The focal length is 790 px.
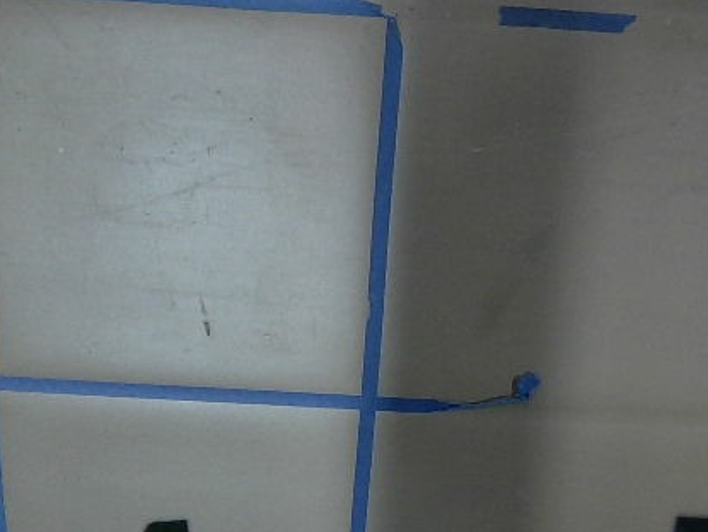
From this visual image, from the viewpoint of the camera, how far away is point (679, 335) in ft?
1.604

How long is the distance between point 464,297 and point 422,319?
3.0cm

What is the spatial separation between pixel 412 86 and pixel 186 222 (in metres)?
0.156

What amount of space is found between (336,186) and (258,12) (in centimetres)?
10.7

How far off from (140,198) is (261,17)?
12.8 centimetres

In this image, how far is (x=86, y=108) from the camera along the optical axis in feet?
1.488

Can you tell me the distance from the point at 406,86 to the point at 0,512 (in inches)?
15.47

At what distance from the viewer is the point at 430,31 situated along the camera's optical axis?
434 millimetres

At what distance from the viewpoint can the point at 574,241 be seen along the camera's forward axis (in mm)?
471

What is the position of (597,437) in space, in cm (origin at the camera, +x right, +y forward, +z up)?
(15.9, 51.4, -11.2)

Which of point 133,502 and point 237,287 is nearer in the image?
point 237,287

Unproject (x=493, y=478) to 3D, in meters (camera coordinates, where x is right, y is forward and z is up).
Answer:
(0.093, 0.526, -0.141)

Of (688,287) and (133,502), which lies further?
(133,502)

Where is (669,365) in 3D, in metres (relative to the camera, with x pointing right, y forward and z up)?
(0.200, 0.496, -0.063)

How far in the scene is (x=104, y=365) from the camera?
1.663ft

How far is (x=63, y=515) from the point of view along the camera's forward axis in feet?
1.788

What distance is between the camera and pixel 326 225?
1.550 ft

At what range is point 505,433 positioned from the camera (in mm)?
515

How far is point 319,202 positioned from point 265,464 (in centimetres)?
18.3

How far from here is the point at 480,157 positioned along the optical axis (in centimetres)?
45.6
